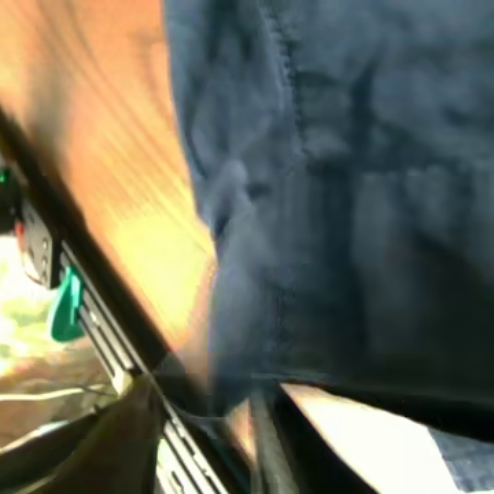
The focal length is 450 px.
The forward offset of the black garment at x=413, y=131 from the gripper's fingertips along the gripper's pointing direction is 6.7 cm.
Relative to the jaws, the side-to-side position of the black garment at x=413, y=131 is 6.4 cm right.
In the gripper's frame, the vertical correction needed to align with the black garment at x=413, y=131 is 4.7 cm up.
